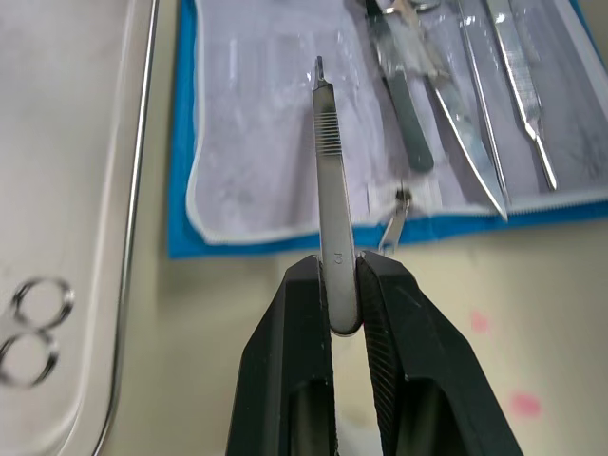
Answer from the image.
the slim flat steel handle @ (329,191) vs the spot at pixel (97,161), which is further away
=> spot at pixel (97,161)
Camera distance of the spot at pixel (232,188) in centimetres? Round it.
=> 15
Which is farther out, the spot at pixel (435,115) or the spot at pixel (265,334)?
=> spot at pixel (435,115)
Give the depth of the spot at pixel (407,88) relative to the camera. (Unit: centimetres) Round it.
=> 15
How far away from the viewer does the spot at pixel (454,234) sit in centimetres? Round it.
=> 13
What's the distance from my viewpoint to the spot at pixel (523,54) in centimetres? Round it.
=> 15
